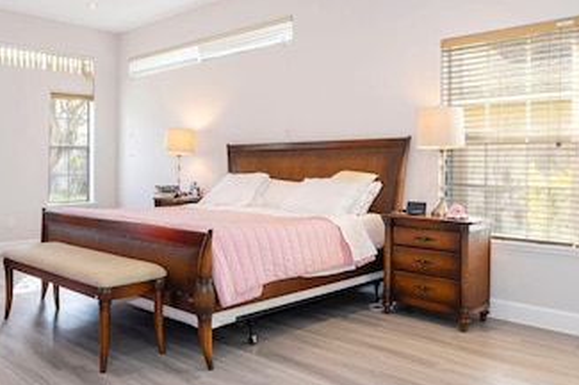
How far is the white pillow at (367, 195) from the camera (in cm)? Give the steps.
Endpoints: (376, 180), (356, 214)
Real size ≈ 32.6 cm
Size in pixels = sqrt((376 - 356)^2 + (214 - 180)^2) = 39 px
Focal length ≈ 530 px
Depth = focal length * real size / size in pixels = 530 * 32.6 / 39 = 443.0 cm
